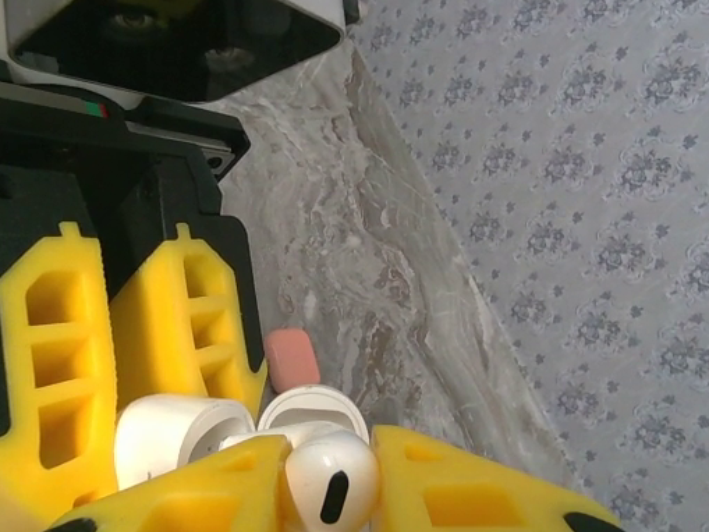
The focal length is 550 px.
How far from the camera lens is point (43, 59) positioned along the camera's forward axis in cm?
9.9

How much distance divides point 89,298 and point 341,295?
1.499 feet

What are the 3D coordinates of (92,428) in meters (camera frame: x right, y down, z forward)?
(-0.049, 0.030, 0.099)

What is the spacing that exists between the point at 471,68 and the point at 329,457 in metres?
0.698

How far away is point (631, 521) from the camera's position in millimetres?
589

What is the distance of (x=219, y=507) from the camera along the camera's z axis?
2.82 inches

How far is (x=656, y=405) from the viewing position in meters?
0.562

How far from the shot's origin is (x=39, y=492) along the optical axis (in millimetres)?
90

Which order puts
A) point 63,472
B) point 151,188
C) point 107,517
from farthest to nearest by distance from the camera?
point 151,188, point 63,472, point 107,517

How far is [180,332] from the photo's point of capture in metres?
0.124

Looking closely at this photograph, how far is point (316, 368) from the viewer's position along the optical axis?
1.569 ft

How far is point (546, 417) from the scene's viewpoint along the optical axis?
0.638 metres

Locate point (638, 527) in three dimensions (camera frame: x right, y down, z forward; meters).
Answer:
(0.293, 0.270, 0.584)

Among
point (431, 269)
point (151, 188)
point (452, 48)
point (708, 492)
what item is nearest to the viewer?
point (151, 188)

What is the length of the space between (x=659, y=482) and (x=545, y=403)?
13.3 cm

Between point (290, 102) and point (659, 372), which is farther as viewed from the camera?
point (290, 102)

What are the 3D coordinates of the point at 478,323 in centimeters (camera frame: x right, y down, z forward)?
(14.6, 6.8, 65.6)

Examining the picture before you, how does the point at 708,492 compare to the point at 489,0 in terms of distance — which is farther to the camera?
the point at 489,0

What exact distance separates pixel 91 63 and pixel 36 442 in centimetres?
7.2

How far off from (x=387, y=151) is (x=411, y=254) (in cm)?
16.6

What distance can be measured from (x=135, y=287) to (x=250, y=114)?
0.531 metres

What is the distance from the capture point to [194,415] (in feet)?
0.327

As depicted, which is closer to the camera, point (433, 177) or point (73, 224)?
point (73, 224)
